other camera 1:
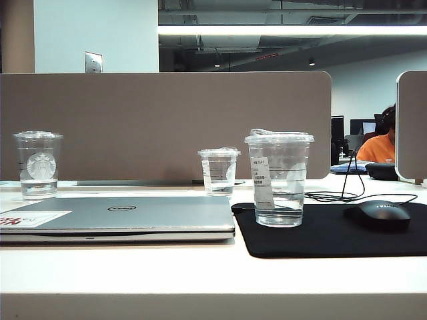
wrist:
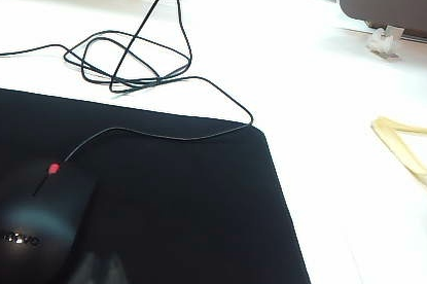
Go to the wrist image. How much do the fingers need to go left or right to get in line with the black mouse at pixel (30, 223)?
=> 6 cm to the left, roughly.
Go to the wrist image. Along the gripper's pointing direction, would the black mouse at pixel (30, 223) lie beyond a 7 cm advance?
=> yes
